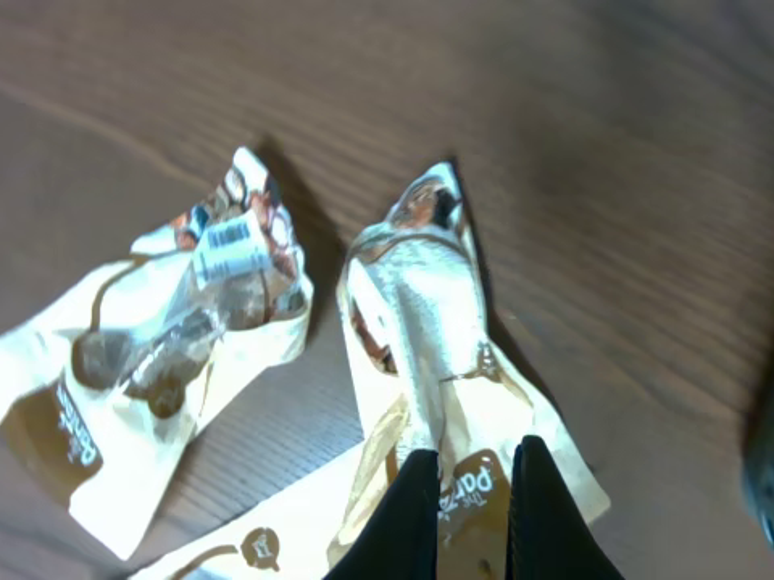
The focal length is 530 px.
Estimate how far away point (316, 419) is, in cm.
31.5
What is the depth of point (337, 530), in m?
0.31
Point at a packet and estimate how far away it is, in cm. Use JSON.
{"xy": [110, 377], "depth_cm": 28.6}
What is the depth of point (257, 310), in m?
0.27
